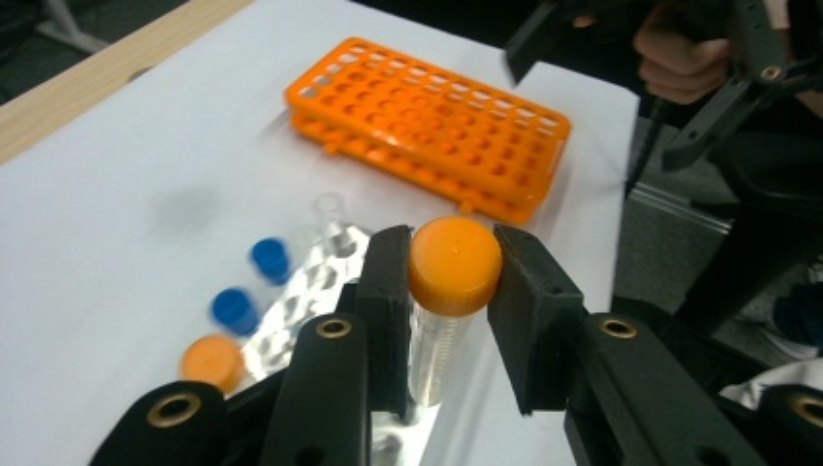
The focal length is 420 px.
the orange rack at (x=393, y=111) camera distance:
0.372m
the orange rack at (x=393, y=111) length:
0.238m
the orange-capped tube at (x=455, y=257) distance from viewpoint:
0.094m
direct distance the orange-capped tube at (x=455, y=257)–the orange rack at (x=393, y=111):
0.301m
